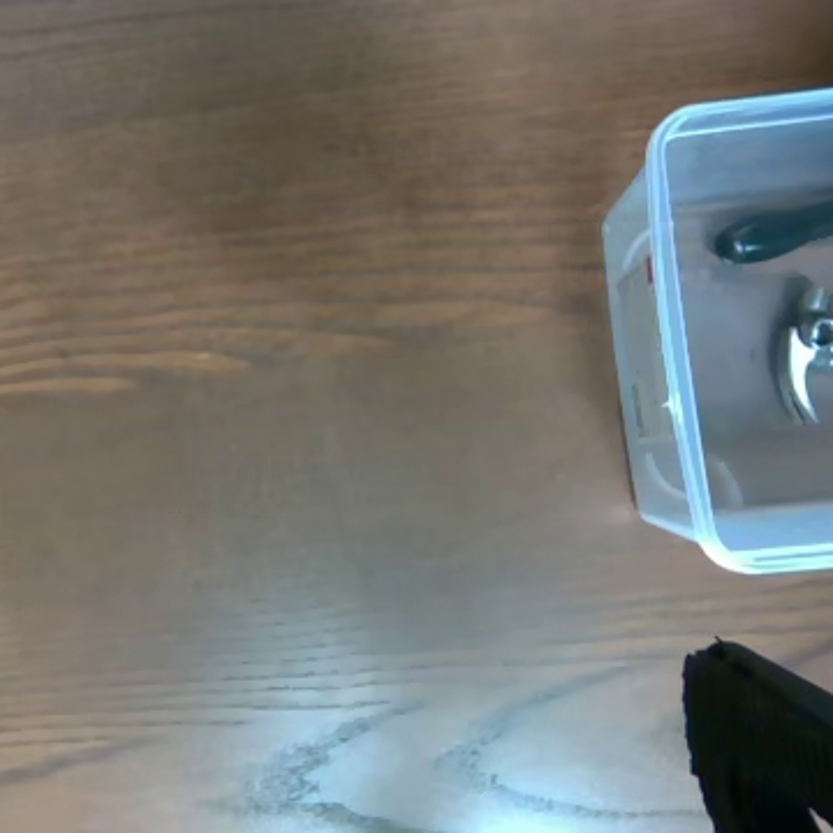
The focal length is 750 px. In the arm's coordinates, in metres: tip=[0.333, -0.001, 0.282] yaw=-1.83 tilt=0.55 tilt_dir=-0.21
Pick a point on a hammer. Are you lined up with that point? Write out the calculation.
Hammer: at (806, 359)
Spot straight below the gripper: (336, 538)
Gap right in the picture ≈ 0.236 m
Gap up in the picture ≈ 0.092 m
Picture right, in the arm's axes = (cos(yaw), sin(yaw)) = (cos(-1.83), sin(-1.83)) = (-0.256, -0.967)
Picture up, in the arm's axes = (-sin(yaw), cos(yaw)) = (0.967, -0.256)
Move = gap right × picture right + gap up × picture up = 0.236 × (-0.256, -0.967) + 0.092 × (0.967, -0.256) = (0.029, -0.252) m
Target = tip + move = (0.333, -0.001) + (0.029, -0.252) = (0.362, -0.253) m
Distance to move = √(0.029² + (-0.252)²) = 0.254 m
Lined up (within 0.02 m)? 0.254 ≥ 0.02, so no
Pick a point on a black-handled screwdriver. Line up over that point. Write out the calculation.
Black-handled screwdriver: at (799, 225)
Spot straight below the gripper: (336, 538)
Gap right in the picture ≈ 0.228 m
Gap up in the picture ≈ 0.157 m
Picture right, in the arm's axes = (cos(yaw), sin(yaw)) = (cos(-1.83), sin(-1.83)) = (-0.256, -0.967)
Picture up, in the arm's axes = (-sin(yaw), cos(yaw)) = (0.967, -0.256)
Move = gap right × picture right + gap up × picture up = 0.228 × (-0.256, -0.967) + 0.157 × (0.967, -0.256) = (0.093, -0.261) m
Target = tip + move = (0.333, -0.001) + (0.093, -0.261) = (0.426, -0.262) m
Distance to move = √(0.093² + (-0.261)²) = 0.277 m
Lined up before moving (within 0.02 m)? 0.277 ≥ 0.02, so no
